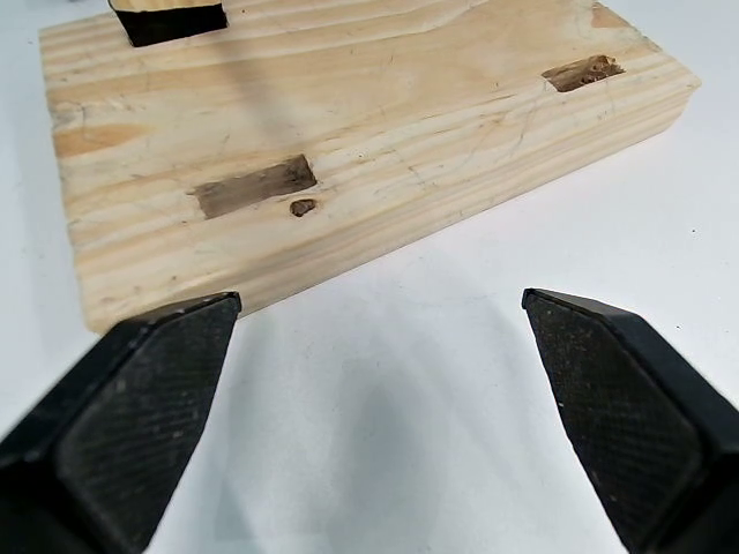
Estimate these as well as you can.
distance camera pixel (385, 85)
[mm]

Around 142 mm.

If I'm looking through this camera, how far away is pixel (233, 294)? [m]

About 0.099 m.

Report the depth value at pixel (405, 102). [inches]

Estimated at 5.5 in.

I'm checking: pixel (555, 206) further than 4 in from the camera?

yes

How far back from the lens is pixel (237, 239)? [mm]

Roughly 108 mm from the viewpoint.

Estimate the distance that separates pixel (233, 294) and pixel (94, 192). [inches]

roughly 2.4 in

